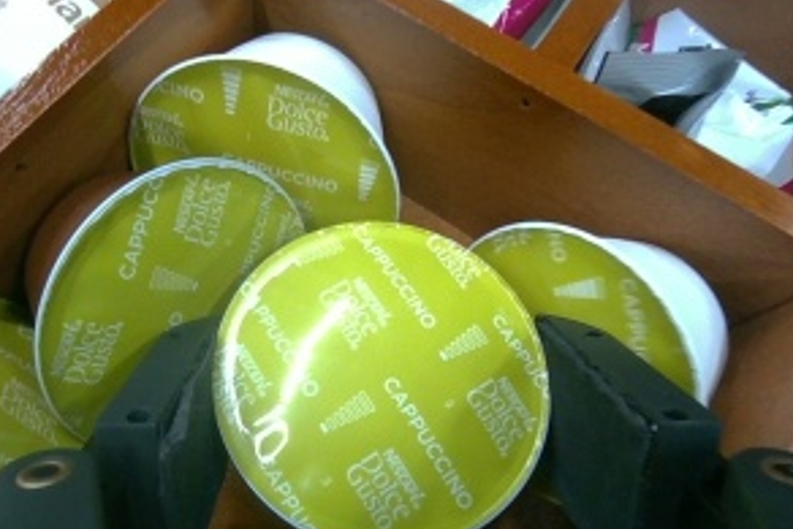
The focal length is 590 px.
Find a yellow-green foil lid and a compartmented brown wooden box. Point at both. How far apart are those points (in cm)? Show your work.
Yellow-green foil lid: pixel (161, 253), depth ≈ 9.0 cm
Compartmented brown wooden box: pixel (517, 145), depth ≈ 11.2 cm
Gap in the image plane ≈ 6.6 cm
Depth gap = 11.2 − 9.0 = 2.2 cm
Straight-line distance = √(gap in the image plane² + depth gap²) = √(6.6² + 2.2²) = 7.0 cm
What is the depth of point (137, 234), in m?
0.087
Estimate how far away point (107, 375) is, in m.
0.083
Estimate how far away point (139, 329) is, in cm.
8.1
